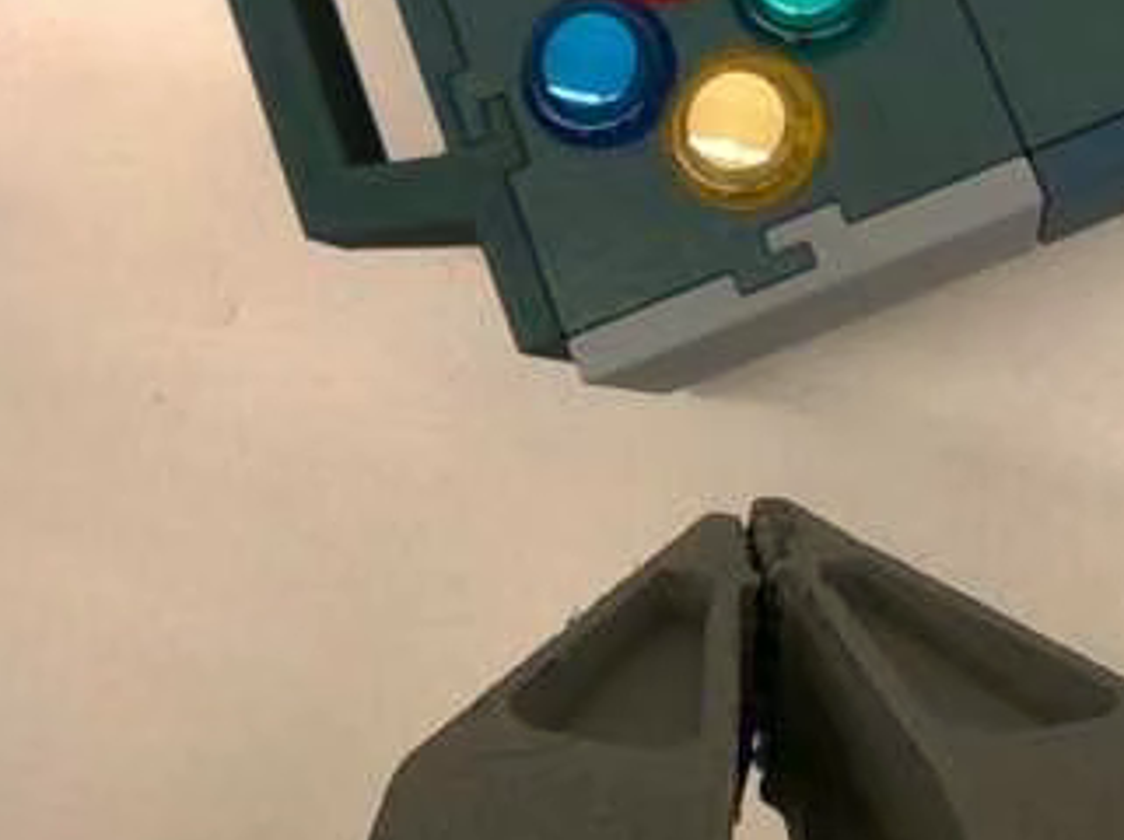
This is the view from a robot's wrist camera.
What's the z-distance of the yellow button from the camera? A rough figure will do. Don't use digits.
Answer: Twenty-nine centimetres.
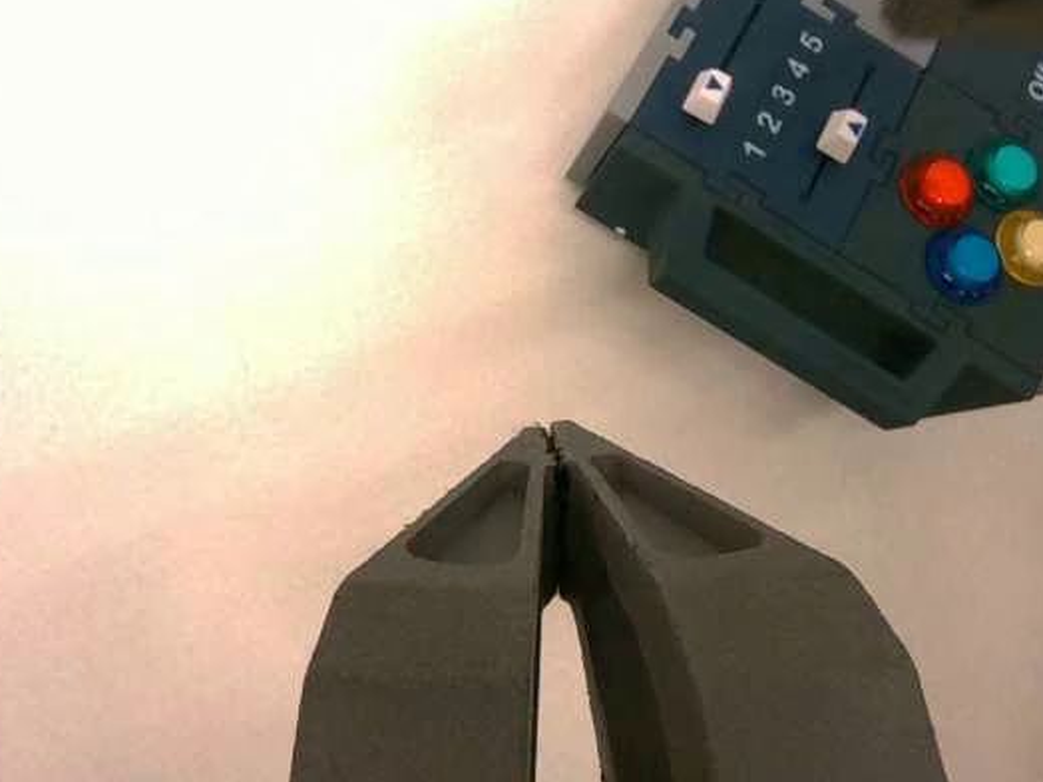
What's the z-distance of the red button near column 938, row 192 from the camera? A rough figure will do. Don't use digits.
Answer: Thirty-five centimetres.
